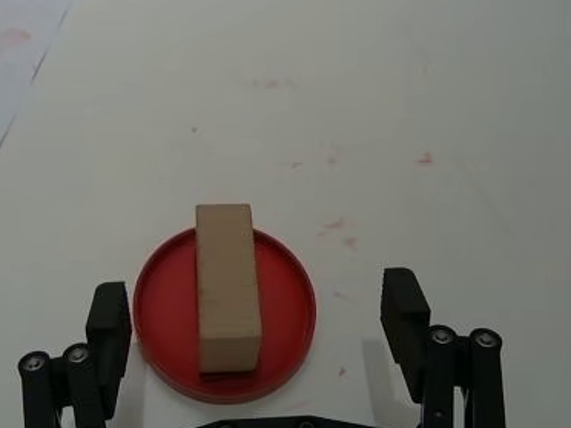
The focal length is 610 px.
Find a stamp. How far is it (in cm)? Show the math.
Position in the image: (224, 283)
Edge pixels: (225, 205), (232, 372)
Apparent span = sqrt((232 - 225)^2 + (372 - 205)^2) = 167 px
Physical span: about 5.3 cm
Depth = focal length * physical span / apparent span = 610 * 5.3 / 167 = 19.4 cm
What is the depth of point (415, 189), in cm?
25.8
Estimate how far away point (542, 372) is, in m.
0.210
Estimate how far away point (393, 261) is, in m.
0.234
